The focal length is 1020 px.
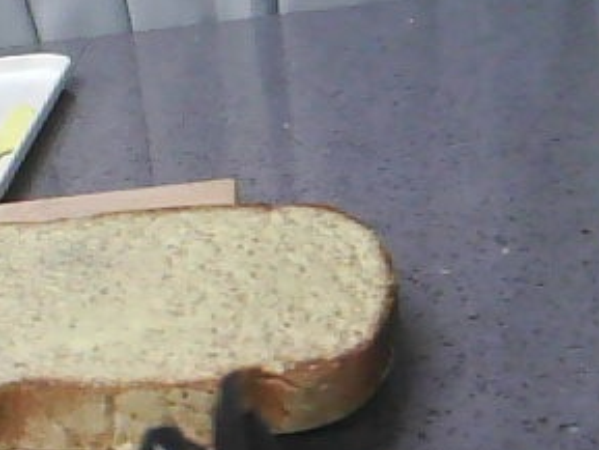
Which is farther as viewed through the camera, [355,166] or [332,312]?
[355,166]

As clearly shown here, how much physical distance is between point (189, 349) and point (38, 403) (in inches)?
1.57

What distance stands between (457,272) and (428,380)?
0.069m

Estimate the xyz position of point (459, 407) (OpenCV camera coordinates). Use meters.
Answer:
(0.043, 0.050, 0.286)

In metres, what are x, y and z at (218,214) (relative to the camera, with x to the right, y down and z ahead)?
(-0.027, -0.003, 0.334)

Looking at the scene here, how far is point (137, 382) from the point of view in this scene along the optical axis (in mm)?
245

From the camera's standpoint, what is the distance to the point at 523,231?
38.4 centimetres

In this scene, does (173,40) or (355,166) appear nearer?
(355,166)

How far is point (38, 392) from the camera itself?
0.247m

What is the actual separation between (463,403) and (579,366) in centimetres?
3.7

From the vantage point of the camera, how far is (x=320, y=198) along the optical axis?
16.97 inches

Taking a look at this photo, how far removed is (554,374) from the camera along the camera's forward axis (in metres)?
0.297

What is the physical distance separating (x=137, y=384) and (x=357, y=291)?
0.070 meters

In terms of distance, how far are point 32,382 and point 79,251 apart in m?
0.076

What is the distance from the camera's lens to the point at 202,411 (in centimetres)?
24.4

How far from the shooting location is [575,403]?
11.19 inches

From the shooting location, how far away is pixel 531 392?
0.290m

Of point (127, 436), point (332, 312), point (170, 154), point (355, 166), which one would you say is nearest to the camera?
point (127, 436)

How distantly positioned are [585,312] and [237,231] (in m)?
0.110

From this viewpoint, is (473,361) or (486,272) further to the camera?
(486,272)

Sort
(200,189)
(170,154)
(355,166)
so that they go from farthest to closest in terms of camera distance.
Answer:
(170,154) > (355,166) > (200,189)

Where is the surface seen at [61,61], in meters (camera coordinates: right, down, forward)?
(-0.151, -0.104, 0.636)

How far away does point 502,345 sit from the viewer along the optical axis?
0.313 metres
